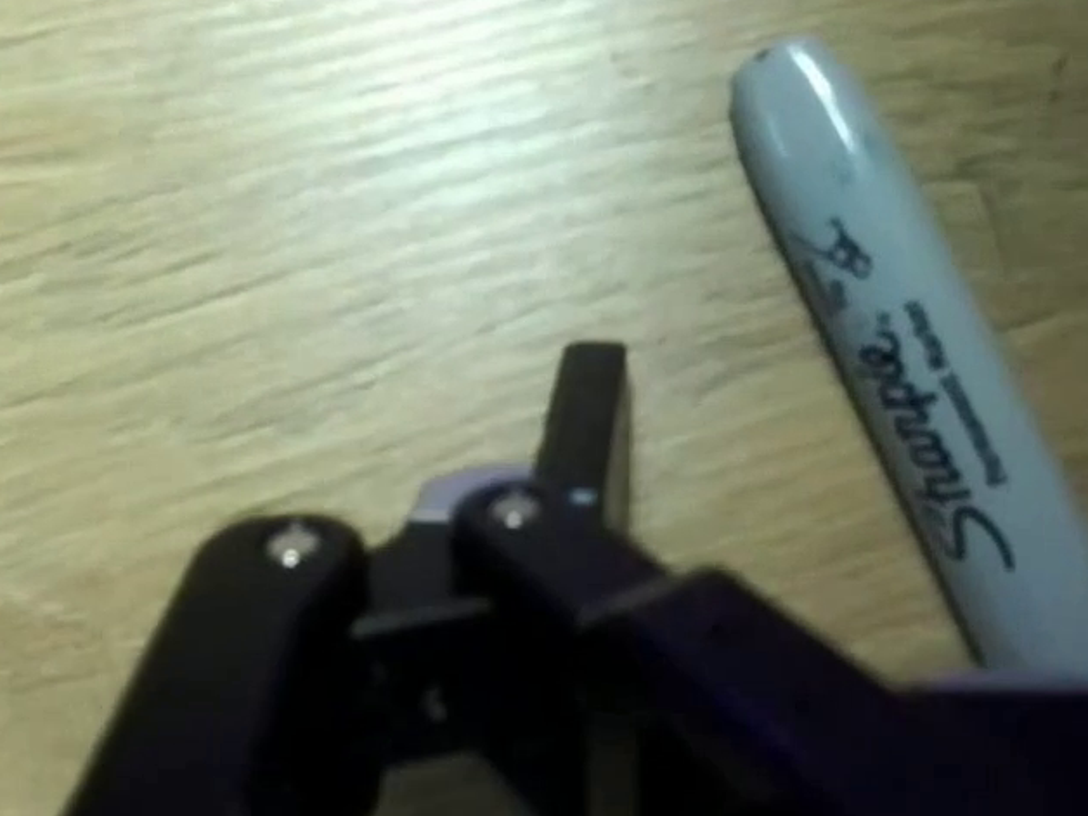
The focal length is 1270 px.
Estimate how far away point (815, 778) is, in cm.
7.8
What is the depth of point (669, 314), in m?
0.173
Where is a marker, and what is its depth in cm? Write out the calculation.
Pixel: (1035, 596)
Opposite edges: (859, 415), (997, 343)
Size in pixels = √((997 - 859)² + (415 - 343)²) = 156 px
True size ≈ 2.0 cm
Distance from the camera = focal length · true size / size in pixels = 1270 · 2.0 / 156 = 16.3 cm
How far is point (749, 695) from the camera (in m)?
0.087
